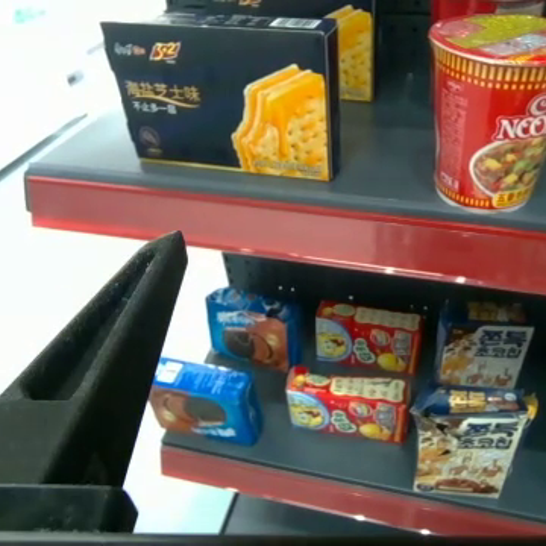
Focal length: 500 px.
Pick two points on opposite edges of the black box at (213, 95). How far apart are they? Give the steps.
Real size ≈ 16.7 cm
Endpoints: (119, 92), (338, 99)
Apparent size = √((338 - 119)² + (99 - 92)²) = 219 px
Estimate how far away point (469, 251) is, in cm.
35.0
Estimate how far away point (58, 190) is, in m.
0.40
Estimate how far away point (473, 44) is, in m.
0.29
